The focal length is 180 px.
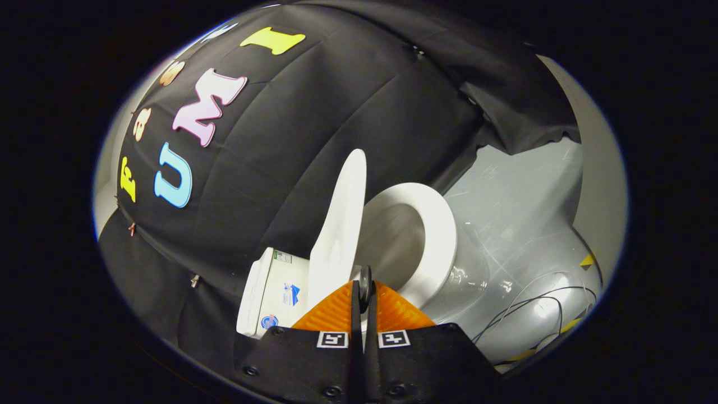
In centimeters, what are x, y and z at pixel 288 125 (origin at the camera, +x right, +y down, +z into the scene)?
(-28.3, -36.3, 58.4)

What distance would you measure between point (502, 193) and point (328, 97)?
0.84 metres

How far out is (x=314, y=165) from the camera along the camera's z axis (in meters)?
0.69

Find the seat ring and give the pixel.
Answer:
[435, 235]

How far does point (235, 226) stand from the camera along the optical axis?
0.73 meters

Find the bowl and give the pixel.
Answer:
(465, 280)

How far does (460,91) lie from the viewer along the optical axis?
0.62 meters

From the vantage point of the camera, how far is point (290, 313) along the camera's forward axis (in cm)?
39.6

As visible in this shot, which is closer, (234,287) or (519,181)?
(519,181)

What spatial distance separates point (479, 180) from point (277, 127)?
0.92 meters

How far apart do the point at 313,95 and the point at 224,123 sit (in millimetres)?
389

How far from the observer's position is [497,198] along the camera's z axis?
0.64m

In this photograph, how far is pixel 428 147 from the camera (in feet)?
2.49

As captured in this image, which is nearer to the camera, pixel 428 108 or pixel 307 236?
pixel 428 108

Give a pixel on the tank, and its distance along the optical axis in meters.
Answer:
(269, 292), 0.416 meters

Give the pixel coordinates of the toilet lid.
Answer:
(341, 224)

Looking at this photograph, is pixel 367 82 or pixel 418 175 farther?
pixel 418 175

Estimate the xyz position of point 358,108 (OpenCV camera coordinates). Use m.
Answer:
(-0.019, -0.445, 0.609)

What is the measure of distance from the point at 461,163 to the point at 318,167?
2.318ft

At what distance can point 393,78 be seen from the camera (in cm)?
55.6

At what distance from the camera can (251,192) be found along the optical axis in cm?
67.8
